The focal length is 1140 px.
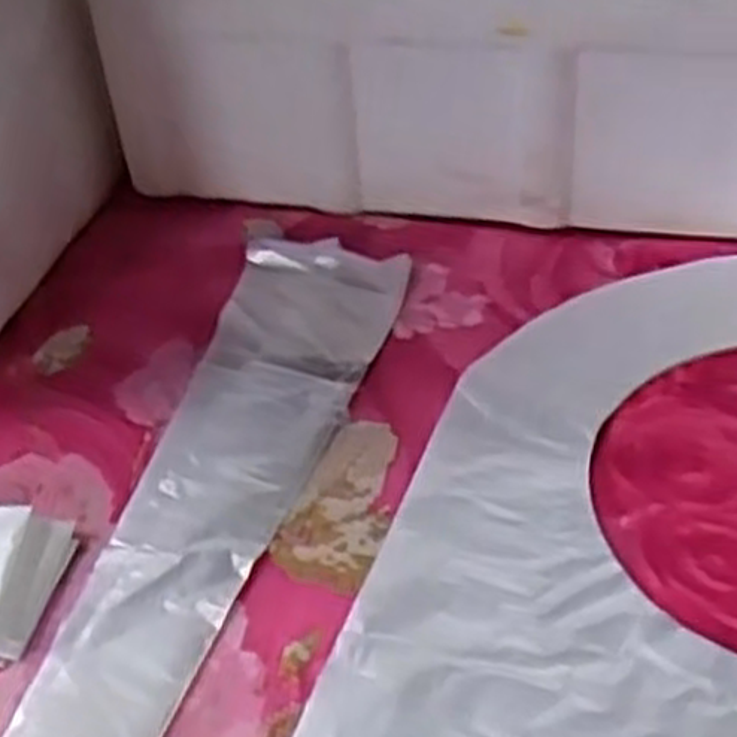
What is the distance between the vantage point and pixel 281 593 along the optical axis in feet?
1.551

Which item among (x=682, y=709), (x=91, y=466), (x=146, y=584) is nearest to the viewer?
(x=682, y=709)

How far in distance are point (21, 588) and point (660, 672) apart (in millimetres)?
254

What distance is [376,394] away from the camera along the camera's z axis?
21.88 inches

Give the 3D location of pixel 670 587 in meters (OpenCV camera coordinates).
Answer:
(0.118, 0.086, 0.459)

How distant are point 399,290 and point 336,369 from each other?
0.072 m

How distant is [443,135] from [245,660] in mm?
305

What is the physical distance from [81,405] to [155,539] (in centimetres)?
10.5

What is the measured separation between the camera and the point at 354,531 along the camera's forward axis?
49.3 cm

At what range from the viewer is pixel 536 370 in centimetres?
55.6

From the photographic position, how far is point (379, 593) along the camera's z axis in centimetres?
46.3

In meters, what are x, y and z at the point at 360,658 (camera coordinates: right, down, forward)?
(-0.004, 0.111, 0.441)

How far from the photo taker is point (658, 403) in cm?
53.8

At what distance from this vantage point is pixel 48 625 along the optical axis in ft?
1.534

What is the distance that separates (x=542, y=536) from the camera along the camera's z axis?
1.585ft

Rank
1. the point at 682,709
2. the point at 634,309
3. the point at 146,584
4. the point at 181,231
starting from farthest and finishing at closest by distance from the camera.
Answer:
1. the point at 181,231
2. the point at 634,309
3. the point at 146,584
4. the point at 682,709

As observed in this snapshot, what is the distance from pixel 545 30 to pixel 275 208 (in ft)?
0.637

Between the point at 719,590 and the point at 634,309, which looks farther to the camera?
the point at 634,309

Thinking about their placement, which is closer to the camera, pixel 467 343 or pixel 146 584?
pixel 146 584

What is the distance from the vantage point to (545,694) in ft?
1.402

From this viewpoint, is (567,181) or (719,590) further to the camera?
(567,181)

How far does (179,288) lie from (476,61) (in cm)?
20.1

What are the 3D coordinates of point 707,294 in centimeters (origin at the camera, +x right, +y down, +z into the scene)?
(17.2, -3.8, 59.3)
